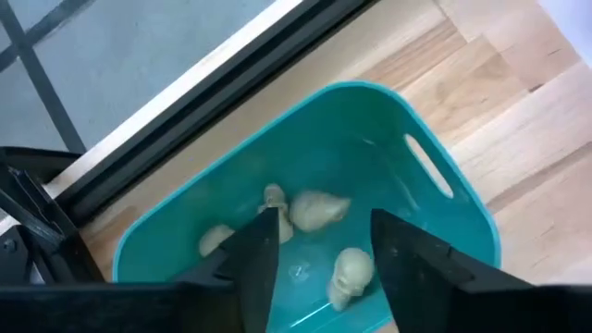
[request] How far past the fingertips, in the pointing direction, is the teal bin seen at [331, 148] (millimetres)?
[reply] Ignoring sideways offset, the teal bin seen at [331, 148] is ahead of the fingertips along the gripper's axis by 72mm.
